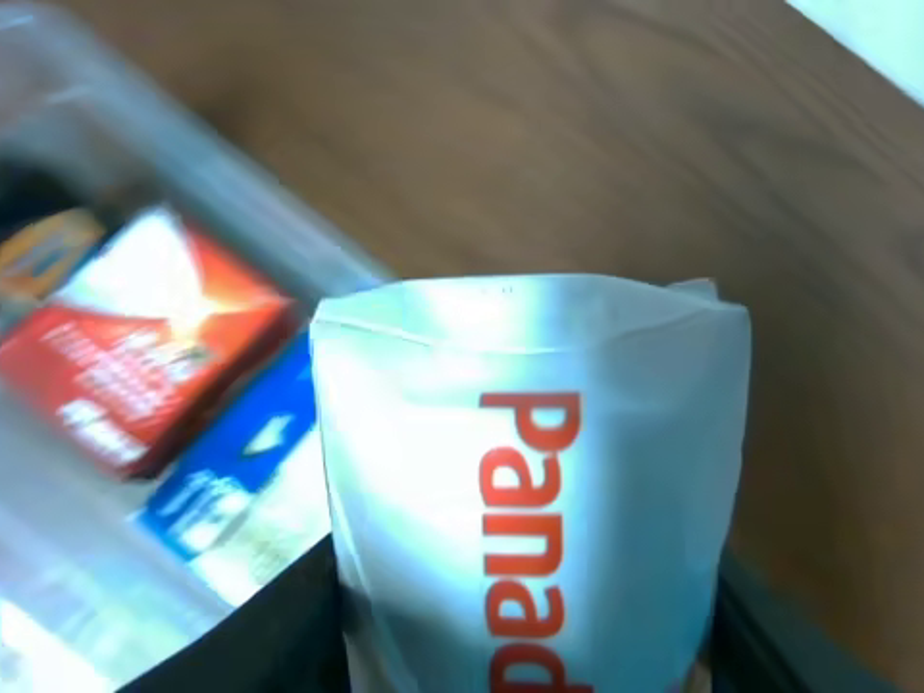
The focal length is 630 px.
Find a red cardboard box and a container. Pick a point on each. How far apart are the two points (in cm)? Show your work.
Red cardboard box: pixel (164, 318), depth ≈ 23.4 cm
Container: pixel (52, 595), depth ≈ 24.1 cm
Difference in the image plane ≈ 11.8 cm
Depth difference = 24.1 − 23.4 = 0.7 cm
Distance = √(difference in the image plane² + depth difference²) = √(11.8² + 0.7²) = 11.8 cm
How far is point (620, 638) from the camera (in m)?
0.07
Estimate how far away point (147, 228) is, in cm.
24.4
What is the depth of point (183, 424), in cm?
23.2
